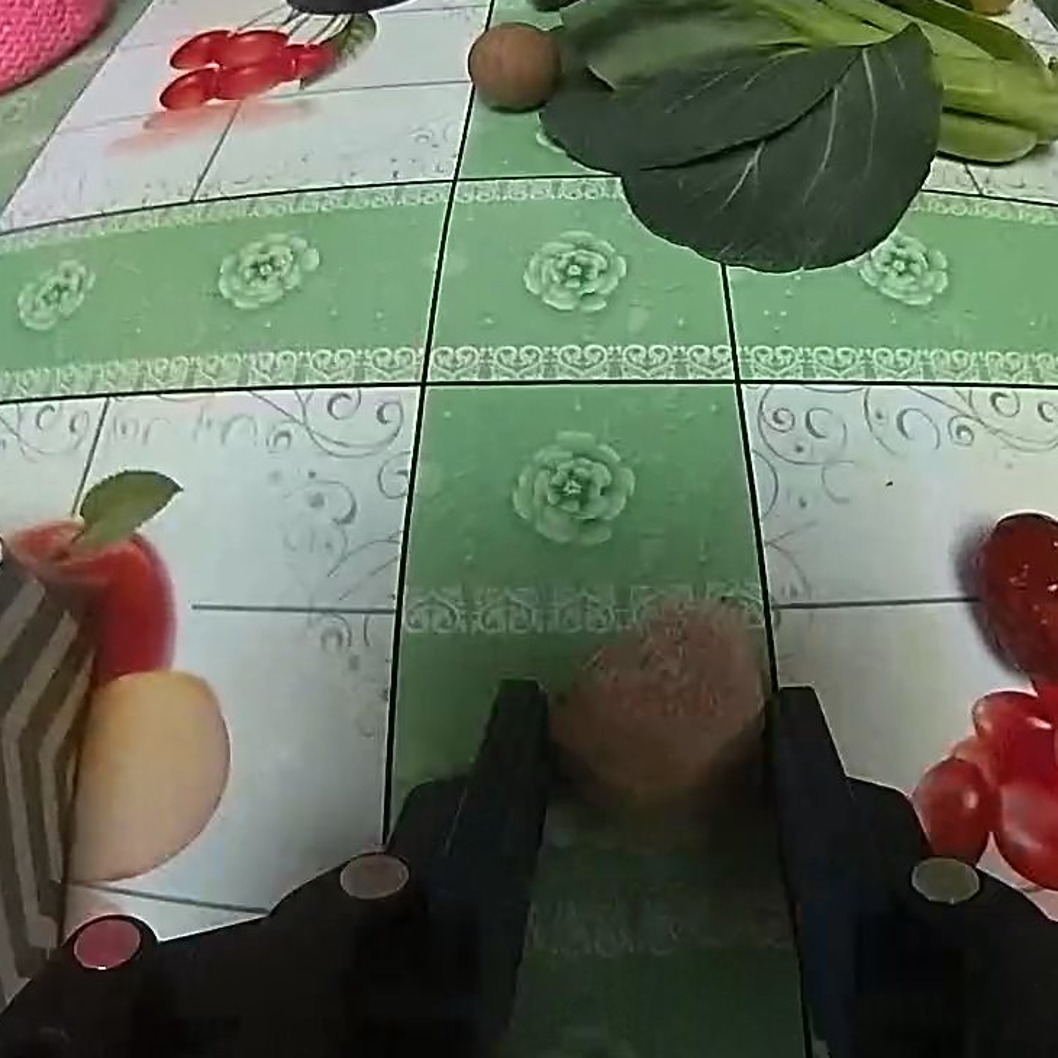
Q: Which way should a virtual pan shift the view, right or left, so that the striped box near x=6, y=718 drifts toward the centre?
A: left
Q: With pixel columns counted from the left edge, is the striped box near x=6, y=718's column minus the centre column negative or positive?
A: negative
